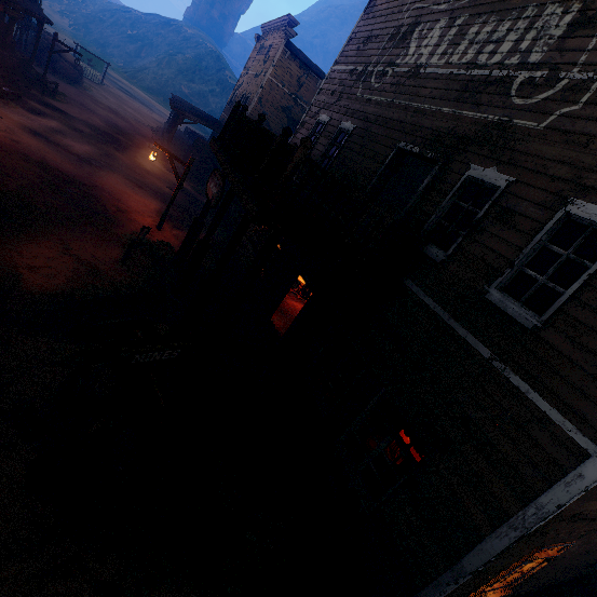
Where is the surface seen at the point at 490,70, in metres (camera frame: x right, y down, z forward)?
(3.75, -4.42, 6.80)

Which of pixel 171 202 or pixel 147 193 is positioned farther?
pixel 147 193

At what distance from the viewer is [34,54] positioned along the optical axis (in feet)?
79.2

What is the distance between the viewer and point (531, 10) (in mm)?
6533

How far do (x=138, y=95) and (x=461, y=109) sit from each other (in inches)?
2251

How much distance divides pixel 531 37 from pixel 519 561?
8716 mm

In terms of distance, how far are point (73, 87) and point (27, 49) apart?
370 centimetres

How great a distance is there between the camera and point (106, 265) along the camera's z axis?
35.3 feet

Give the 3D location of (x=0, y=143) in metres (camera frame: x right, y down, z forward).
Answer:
(-11.18, -5.81, 13.61)

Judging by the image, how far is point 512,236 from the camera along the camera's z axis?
5239 mm

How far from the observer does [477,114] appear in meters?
6.67

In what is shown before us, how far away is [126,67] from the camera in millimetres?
65341

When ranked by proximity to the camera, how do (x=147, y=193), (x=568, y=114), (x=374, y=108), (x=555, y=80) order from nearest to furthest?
(x=568, y=114) → (x=555, y=80) → (x=374, y=108) → (x=147, y=193)

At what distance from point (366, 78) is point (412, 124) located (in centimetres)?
384

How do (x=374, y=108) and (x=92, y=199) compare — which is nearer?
(x=374, y=108)

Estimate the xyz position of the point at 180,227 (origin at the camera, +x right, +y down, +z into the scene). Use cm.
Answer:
(-567, -342, 1708)

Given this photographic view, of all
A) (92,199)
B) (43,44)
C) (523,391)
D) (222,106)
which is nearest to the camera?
(523,391)

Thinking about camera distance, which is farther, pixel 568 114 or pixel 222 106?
pixel 222 106

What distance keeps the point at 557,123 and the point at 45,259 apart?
1149 cm

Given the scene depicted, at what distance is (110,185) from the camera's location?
16.4 m

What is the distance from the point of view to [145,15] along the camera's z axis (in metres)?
79.7

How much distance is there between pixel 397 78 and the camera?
9445mm

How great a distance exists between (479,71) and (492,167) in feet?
8.40
